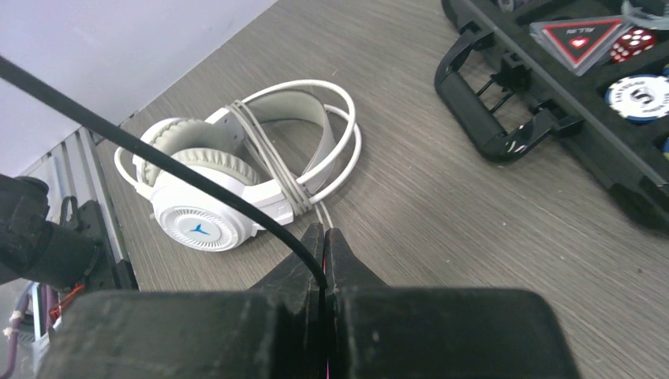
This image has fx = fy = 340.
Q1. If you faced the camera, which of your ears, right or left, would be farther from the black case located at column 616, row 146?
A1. Right.

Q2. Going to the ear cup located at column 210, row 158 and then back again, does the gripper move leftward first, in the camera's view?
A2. Yes.

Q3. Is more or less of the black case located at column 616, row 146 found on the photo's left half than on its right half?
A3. Less.

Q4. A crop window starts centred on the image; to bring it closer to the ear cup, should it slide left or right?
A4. Left.

